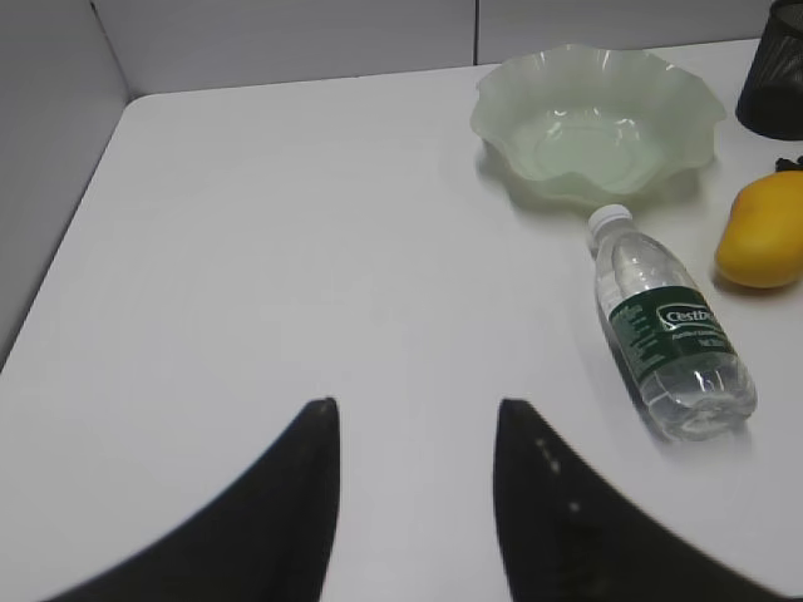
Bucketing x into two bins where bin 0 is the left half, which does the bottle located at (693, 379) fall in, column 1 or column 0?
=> column 1
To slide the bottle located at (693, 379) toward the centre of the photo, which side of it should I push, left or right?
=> right
